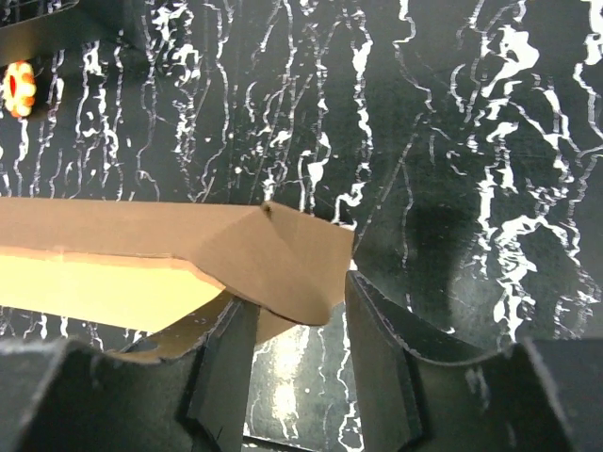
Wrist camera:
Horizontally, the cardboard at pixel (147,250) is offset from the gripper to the left.
